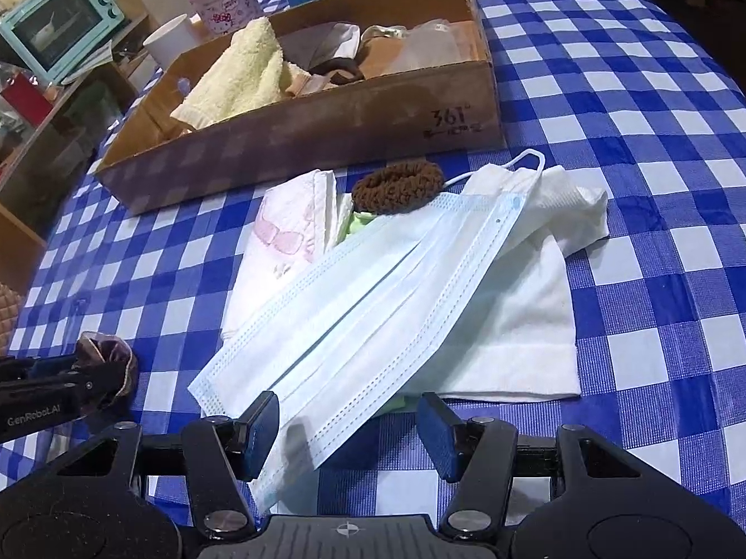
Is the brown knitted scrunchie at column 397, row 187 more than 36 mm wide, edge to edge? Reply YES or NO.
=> YES
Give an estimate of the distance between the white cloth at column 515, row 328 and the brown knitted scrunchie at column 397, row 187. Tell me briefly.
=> Somewhere around 107 mm.
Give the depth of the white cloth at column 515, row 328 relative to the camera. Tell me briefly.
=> The depth is 176 mm.
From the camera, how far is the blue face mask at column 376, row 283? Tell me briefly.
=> I'd say 205 mm.
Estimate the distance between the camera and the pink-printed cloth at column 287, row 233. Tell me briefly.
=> It's roughly 240 mm from the lens.
